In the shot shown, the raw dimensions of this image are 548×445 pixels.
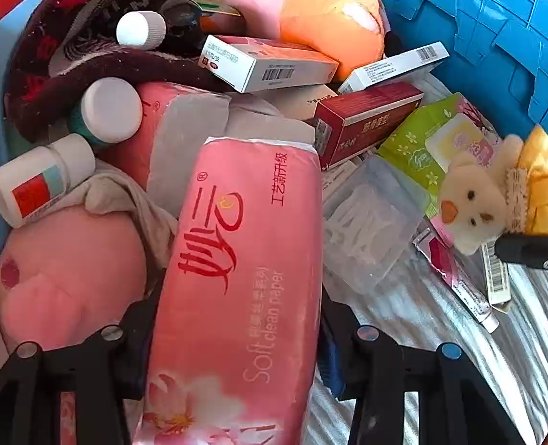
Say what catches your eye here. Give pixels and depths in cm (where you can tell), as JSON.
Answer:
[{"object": "knitted dark red cloth", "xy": [84, 34], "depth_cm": 13.3}, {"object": "pink tissue pack", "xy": [238, 299], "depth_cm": 8.6}, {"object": "clear plastic box", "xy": [373, 227]}, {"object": "round pink plush", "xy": [70, 275], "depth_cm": 10.0}, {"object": "striped cloth", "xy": [421, 323], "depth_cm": 16.9}, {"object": "small bear", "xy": [503, 193]}]

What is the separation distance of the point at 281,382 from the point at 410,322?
5.03 inches

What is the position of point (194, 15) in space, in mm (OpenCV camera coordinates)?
(-50, -142, 162)

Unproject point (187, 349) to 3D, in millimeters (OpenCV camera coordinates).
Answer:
(-24, 37, 78)

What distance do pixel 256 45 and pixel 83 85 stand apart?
113mm

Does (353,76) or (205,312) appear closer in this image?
(205,312)

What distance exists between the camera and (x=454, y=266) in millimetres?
188

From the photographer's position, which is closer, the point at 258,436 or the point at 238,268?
the point at 258,436

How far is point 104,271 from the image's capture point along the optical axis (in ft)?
0.377

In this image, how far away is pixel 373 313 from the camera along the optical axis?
17.1 cm

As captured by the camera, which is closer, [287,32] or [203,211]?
[203,211]

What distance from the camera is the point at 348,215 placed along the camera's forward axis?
203 mm

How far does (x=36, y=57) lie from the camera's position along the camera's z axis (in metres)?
0.108

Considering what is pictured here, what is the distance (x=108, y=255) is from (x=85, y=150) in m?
0.051

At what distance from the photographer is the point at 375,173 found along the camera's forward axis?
221 mm

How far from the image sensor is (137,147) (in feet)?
0.452

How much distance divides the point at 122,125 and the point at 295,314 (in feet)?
0.377

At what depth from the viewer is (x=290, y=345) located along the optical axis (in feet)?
0.268
